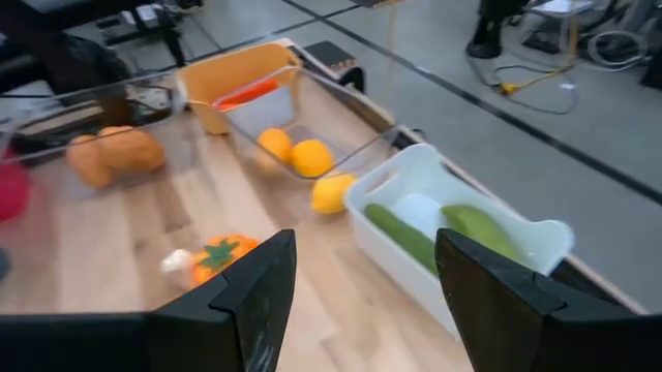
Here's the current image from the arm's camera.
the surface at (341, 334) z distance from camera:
13.7 in.
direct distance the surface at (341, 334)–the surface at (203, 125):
16.9 in.
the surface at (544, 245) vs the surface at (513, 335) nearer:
The surface at (513, 335).
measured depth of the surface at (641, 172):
63.2 in.
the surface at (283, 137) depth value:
19.5 in.
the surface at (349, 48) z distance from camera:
111.4 in.
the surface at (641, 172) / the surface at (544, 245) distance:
71.1 in.
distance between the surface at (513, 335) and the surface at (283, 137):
17.9 in.
